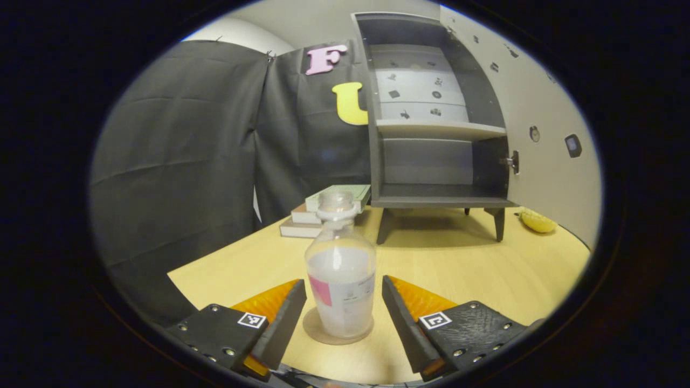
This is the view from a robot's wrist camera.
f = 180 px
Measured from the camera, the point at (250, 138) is 93 cm away.
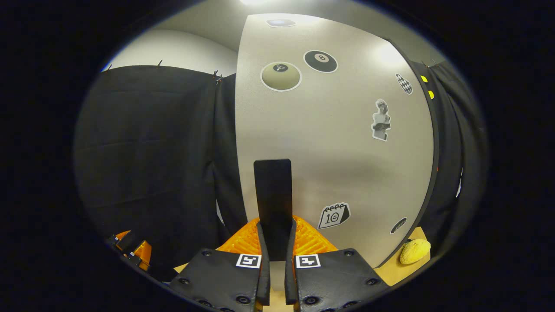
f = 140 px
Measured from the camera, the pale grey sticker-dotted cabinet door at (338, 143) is 15 cm away.
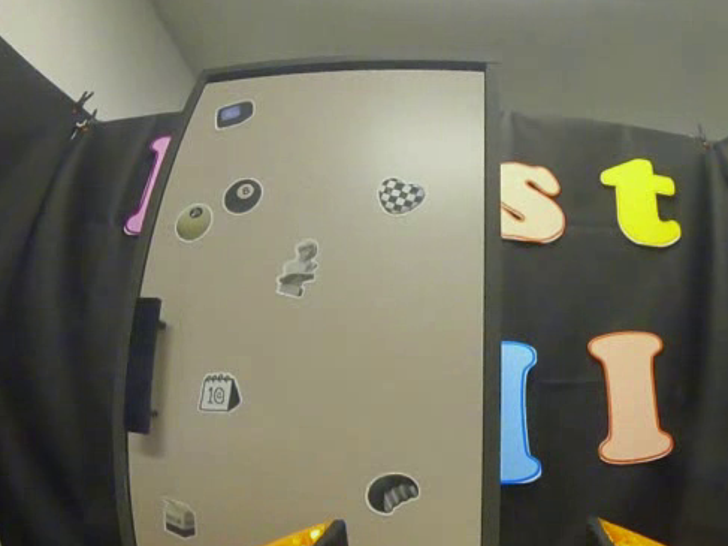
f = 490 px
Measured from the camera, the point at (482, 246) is 44 cm away.
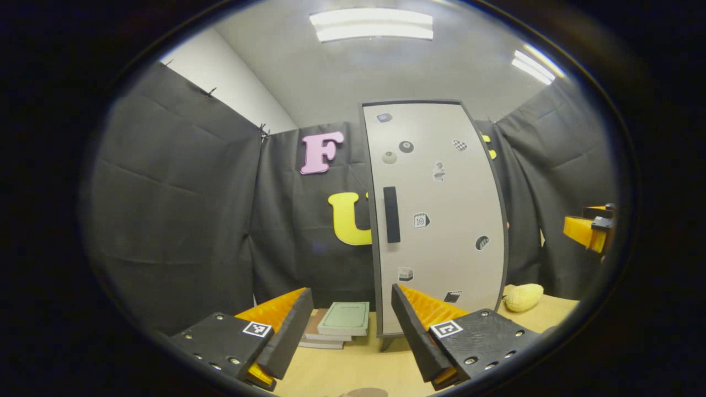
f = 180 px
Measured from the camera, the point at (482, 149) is 40 cm away.
